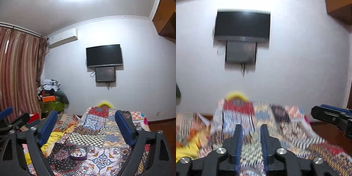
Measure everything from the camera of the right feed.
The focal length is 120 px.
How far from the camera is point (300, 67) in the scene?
5.708 feet

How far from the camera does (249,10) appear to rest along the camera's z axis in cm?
139.6

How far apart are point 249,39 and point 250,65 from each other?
347mm

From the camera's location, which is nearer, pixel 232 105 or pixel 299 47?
pixel 232 105

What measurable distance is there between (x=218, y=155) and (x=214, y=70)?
161.3 centimetres

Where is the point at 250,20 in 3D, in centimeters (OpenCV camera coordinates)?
(-16.4, -90.5, 142.5)

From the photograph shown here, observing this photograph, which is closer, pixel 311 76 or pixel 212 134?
pixel 212 134

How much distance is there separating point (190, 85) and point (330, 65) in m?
2.270

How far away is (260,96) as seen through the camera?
1.722m

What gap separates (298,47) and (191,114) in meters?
1.644

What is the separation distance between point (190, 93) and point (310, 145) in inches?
64.61

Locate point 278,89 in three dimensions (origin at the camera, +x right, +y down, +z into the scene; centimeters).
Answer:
(21.1, 1.5, 174.8)

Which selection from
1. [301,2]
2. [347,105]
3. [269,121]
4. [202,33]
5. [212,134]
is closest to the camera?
[212,134]

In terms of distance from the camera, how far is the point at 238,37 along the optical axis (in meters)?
1.439

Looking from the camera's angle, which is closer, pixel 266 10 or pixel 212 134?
pixel 212 134

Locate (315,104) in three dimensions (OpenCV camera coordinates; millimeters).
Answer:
(902, 259, 1928)

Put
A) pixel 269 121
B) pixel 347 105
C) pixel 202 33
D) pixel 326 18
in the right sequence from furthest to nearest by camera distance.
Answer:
pixel 347 105 → pixel 326 18 → pixel 202 33 → pixel 269 121

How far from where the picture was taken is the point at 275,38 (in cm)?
159.5

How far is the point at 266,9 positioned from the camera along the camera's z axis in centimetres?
148.5

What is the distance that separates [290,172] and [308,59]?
1.883m

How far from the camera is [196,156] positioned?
0.430 metres

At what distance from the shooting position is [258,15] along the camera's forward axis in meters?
1.427

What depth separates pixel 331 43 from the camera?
177.6 centimetres
